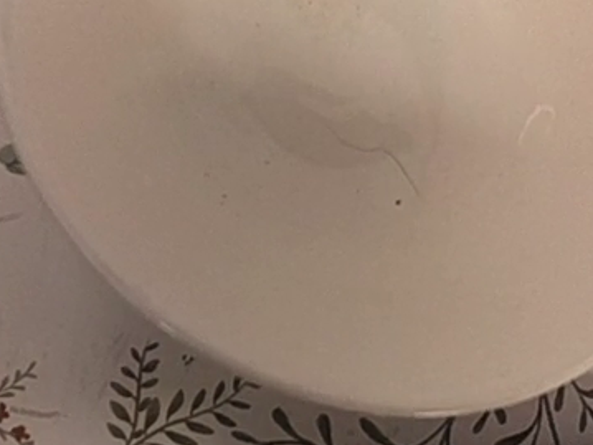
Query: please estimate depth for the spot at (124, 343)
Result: 118 mm.
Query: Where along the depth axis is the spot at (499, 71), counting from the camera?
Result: About 117 mm from the camera.
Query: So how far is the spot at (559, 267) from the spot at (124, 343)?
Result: Approximately 89 mm.
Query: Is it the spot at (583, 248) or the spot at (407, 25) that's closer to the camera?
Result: the spot at (583, 248)
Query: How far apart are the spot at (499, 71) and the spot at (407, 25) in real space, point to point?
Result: Approximately 24 mm.
